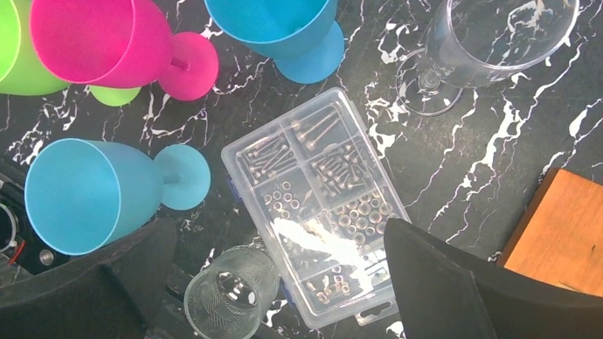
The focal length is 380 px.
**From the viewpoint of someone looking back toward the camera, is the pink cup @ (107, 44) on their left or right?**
right

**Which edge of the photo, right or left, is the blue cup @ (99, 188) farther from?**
right

